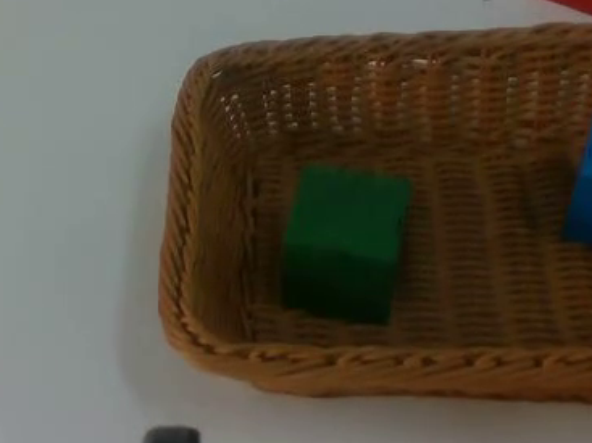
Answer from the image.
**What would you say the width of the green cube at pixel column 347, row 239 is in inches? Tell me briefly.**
2.0 in or so.

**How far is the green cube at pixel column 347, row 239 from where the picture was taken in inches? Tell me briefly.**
16.5 in, roughly.

